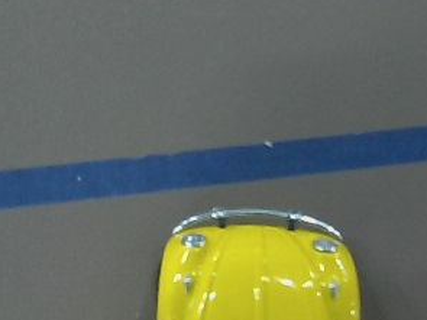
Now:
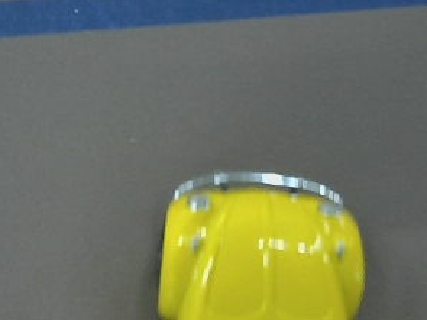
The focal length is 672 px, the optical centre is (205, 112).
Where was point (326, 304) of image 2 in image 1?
moved
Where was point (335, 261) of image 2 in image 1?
moved
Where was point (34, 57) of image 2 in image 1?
[36, 229]
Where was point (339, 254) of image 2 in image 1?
moved
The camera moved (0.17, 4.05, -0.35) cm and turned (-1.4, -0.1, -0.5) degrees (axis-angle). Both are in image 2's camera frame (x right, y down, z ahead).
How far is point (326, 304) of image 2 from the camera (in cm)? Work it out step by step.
Match in image 1: it moved, so can't triangulate
Depth ≈ 13.6 cm
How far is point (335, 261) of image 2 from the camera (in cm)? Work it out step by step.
Match in image 1: it moved, so can't triangulate
Depth ≈ 14.6 cm
